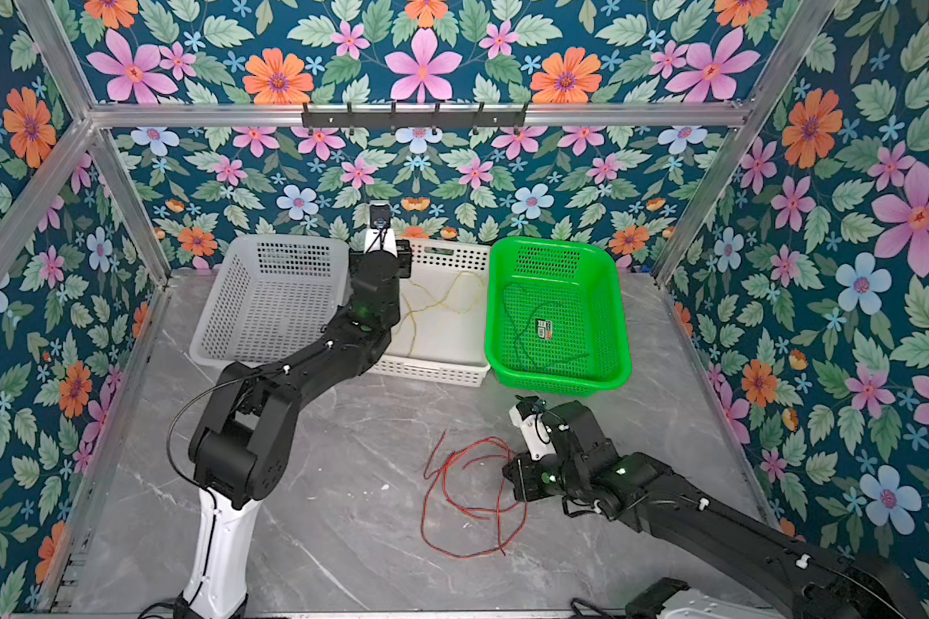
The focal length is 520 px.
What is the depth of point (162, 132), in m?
0.981
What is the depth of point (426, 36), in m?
0.852
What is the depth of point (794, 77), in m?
0.871
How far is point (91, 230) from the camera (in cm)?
99.6
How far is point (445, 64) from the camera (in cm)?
88.7
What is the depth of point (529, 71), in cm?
90.1
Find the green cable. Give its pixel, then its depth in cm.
(519, 338), 109.4 cm
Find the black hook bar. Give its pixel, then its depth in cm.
(350, 118), 93.4 cm
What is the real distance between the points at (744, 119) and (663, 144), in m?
0.132
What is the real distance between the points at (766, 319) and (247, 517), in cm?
94.6
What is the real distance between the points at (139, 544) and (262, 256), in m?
0.612
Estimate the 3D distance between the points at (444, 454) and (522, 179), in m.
0.573
